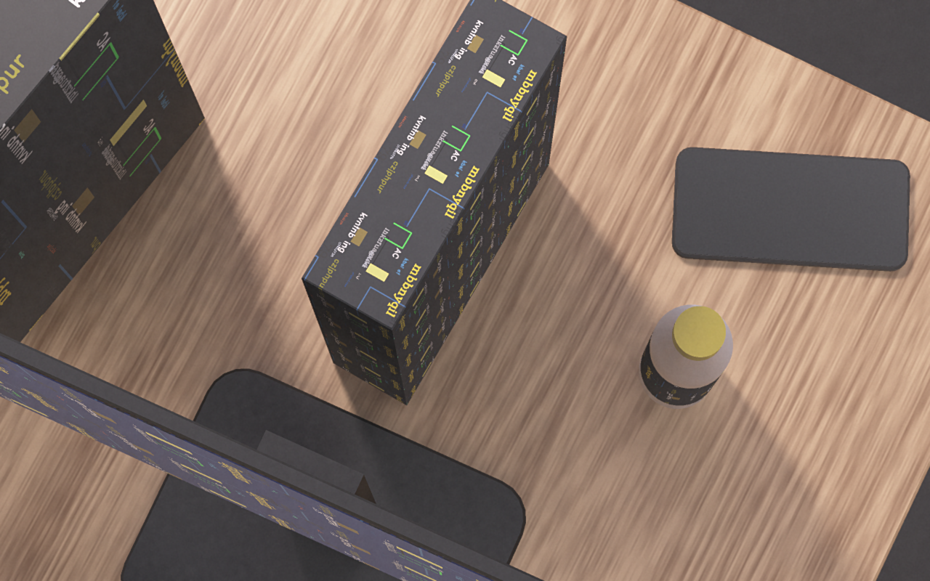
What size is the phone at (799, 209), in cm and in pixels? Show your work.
True size ≈ 15.2 cm
Edge pixels: (673, 201), (908, 216)
Size in the image = √((908 − 673)² + (216 − 201)²) = 235 px
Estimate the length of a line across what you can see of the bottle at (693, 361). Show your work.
True size ≈ 4.7 cm
Edge pixels: (651, 334), (718, 378)
Size in the image = √((718 − 651)² + (378 − 334)²) = 80 px
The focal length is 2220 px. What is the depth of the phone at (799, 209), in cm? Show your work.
Distance from the camera = focal length × true size / size in the image = 2220 × 15.2 / 235 = 143.6 cm
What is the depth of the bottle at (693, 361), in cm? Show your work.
Distance from the camera = focal length × true size / size in the image = 2220 × 4.7 / 80 = 130.4 cm
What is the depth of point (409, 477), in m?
1.395
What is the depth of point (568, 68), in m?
1.457
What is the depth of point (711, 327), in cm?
127.5
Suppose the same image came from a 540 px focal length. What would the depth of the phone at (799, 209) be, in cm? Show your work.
Distance from the camera = focal length × true size / size in the image = 540 × 15.2 / 235 = 34.9 cm
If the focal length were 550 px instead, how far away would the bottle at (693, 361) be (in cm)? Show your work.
Distance from the camera = focal length × true size / size in the image = 550 × 4.7 / 80 = 32.3 cm
